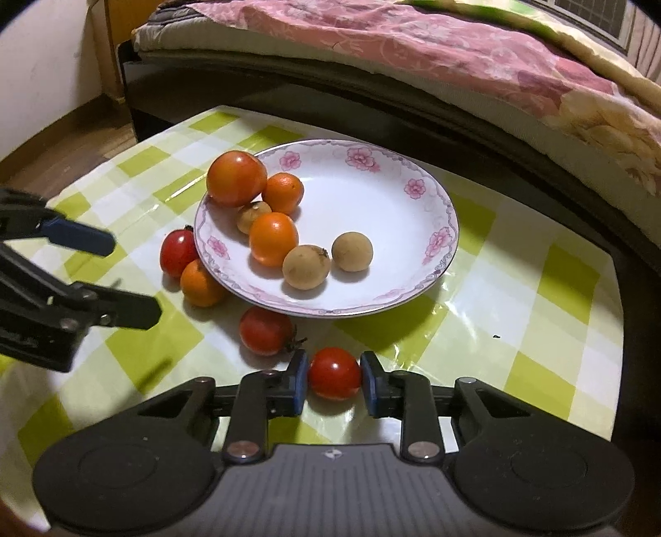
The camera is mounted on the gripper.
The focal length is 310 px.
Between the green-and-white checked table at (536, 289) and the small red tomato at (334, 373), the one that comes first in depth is the small red tomato.
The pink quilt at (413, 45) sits 191 millimetres from the camera.
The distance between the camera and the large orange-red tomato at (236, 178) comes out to 192 millimetres.
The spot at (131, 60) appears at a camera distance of 535 millimetres.
